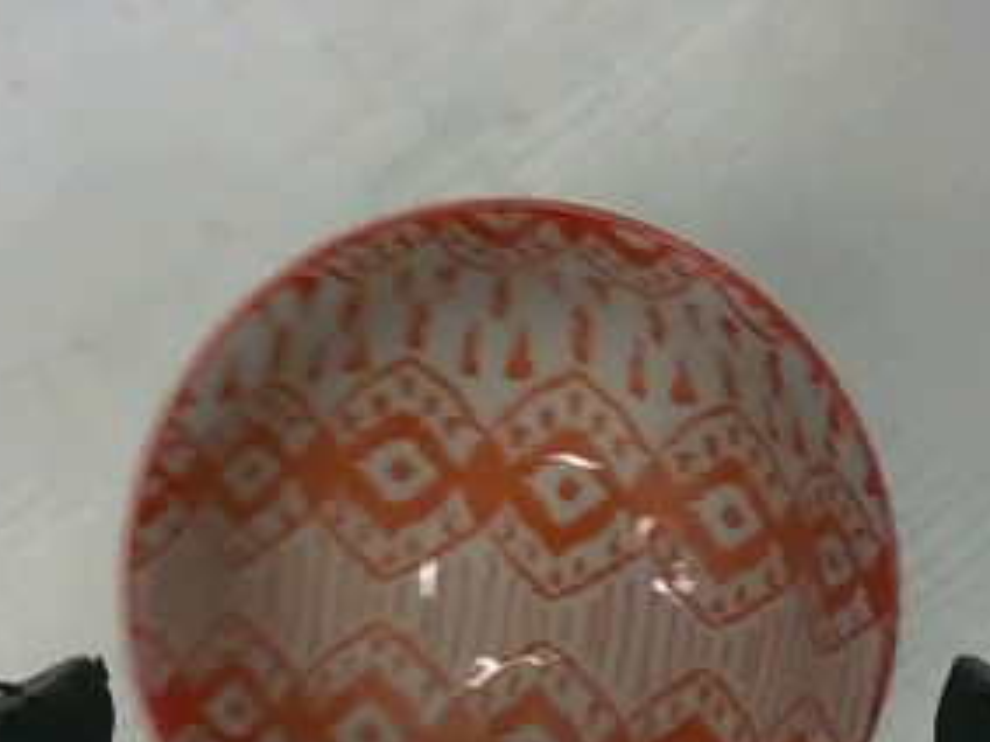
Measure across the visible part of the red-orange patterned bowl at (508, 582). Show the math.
Physical span ≈ 12.0 cm
Opposite edges: (124, 588), (897, 588)
Apparent span = 897 - 124 = 773 px
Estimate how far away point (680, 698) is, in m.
0.243
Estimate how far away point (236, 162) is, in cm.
25.7
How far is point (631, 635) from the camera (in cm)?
24.5
